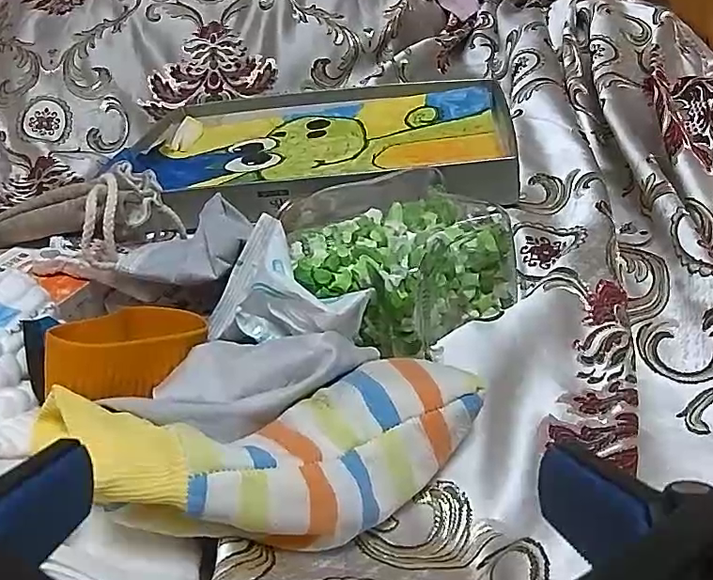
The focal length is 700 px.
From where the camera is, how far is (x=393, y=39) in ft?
2.74

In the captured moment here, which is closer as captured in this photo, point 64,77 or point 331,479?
point 331,479

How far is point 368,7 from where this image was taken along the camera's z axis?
32.71 inches

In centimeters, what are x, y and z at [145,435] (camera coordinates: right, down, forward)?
(-8.0, 5.6, 25.5)

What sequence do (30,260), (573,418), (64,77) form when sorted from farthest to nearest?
1. (64,77)
2. (30,260)
3. (573,418)

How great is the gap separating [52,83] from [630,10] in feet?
2.13

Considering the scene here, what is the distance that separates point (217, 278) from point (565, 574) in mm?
240

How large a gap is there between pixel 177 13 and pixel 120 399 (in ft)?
2.11

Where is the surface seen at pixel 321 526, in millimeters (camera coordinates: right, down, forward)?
(-12, 88, 250)

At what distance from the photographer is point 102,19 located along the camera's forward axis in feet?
2.56

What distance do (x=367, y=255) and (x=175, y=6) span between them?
0.58m

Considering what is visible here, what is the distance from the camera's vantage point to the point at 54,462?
107 millimetres

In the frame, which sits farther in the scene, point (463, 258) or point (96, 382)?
point (463, 258)

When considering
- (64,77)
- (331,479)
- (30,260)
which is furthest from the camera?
(64,77)

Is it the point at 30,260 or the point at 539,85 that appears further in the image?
the point at 539,85

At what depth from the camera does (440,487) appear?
0.990 feet

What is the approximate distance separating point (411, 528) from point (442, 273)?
14.8 centimetres

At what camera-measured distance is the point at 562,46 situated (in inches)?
27.30

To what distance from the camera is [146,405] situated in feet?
0.97

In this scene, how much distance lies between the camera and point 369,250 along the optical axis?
1.325 feet

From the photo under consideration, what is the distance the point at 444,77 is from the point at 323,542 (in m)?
0.72

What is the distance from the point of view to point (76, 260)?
1.336 ft

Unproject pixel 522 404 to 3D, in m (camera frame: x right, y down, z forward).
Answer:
(0.082, 0.056, 0.334)
